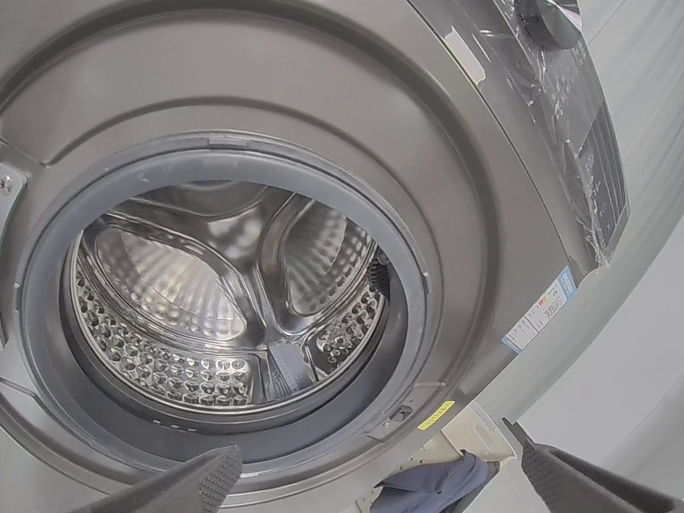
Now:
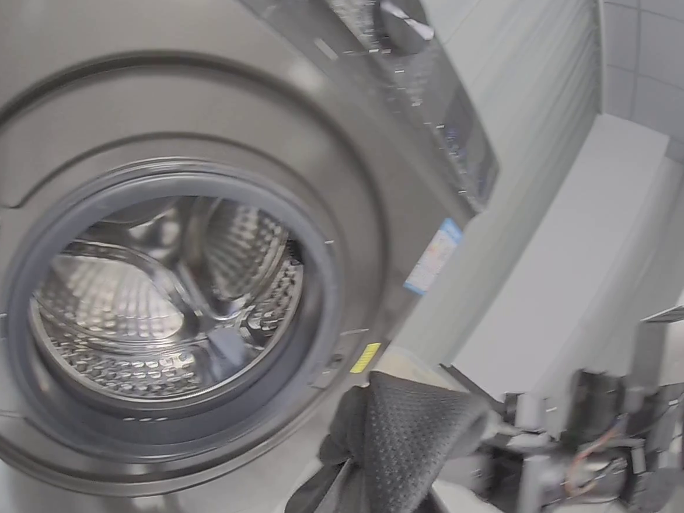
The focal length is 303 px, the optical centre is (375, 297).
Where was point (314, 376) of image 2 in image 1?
[374, 424]
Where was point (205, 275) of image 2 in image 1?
[279, 284]
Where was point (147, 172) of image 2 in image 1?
[211, 144]
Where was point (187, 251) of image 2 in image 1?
[263, 256]
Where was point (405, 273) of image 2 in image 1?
[506, 326]
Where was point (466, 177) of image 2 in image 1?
[597, 219]
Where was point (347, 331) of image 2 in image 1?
[422, 382]
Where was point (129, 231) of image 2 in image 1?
[208, 226]
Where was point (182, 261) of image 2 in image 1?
[257, 265]
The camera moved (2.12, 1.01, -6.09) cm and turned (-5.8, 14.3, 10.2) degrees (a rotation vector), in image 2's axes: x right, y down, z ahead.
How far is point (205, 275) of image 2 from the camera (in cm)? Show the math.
In image 1: (279, 284)
Lens distortion: too large to triangulate
Depth by eye ≈ 51.5 cm
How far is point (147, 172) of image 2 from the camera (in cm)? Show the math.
In image 1: (211, 144)
Lens distortion: too large to triangulate
Depth by eye ≈ 15.6 cm
